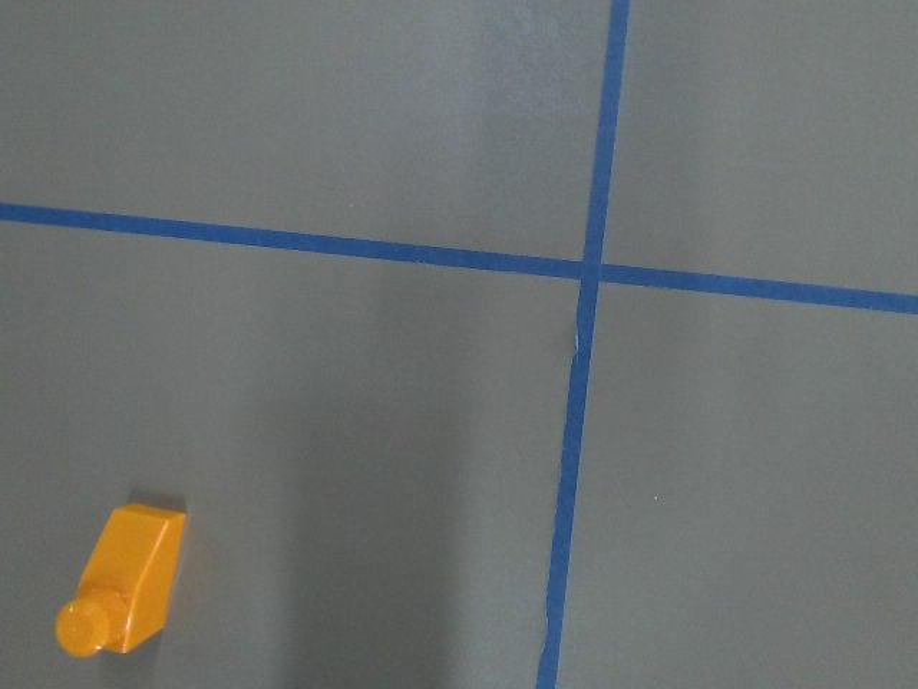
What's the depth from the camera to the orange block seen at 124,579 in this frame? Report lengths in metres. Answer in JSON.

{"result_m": 0.33}

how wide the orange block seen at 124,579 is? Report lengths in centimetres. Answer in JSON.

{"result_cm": 5}

